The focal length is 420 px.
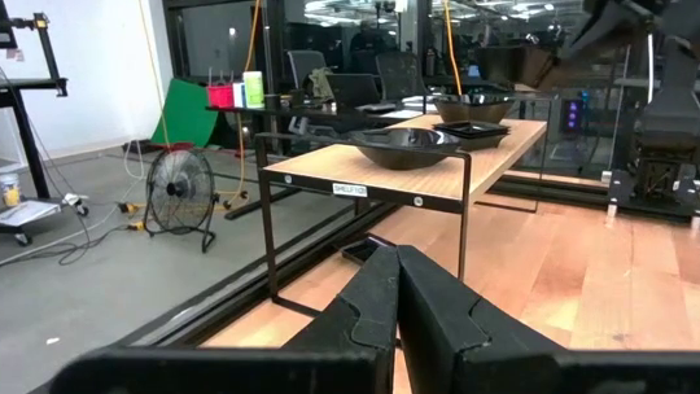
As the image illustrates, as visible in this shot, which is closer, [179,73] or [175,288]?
[175,288]

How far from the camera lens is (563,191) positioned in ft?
2.40

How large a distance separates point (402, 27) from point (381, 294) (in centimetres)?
397.3

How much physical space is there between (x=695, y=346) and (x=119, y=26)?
5.37 metres

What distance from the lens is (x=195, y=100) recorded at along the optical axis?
4.79m

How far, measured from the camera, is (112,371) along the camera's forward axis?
0.03m

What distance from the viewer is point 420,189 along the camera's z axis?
13.00 inches

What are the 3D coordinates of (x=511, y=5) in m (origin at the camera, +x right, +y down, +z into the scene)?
(1.330, -1.575, 3.392)

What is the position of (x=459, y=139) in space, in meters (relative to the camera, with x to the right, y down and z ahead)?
(0.123, -0.065, 0.468)

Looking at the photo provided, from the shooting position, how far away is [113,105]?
462.6 cm

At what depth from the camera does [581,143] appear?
287.1 centimetres

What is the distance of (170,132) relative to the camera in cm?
504.5

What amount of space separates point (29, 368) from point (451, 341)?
7.103 feet

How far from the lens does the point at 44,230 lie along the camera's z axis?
9.895ft

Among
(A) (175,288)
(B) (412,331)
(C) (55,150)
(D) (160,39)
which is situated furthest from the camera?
(D) (160,39)

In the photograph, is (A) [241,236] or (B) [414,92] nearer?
(A) [241,236]

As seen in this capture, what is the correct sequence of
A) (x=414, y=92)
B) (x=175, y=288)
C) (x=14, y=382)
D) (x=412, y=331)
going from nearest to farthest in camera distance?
(x=412, y=331) → (x=14, y=382) → (x=175, y=288) → (x=414, y=92)

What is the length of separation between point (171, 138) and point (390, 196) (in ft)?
17.26

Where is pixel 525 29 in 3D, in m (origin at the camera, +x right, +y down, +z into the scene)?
(1.455, -1.390, 3.412)

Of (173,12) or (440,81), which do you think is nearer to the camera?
(440,81)

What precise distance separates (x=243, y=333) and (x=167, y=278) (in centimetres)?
214.9

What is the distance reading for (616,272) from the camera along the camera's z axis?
1.581 ft

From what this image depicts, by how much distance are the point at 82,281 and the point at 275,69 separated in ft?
8.48
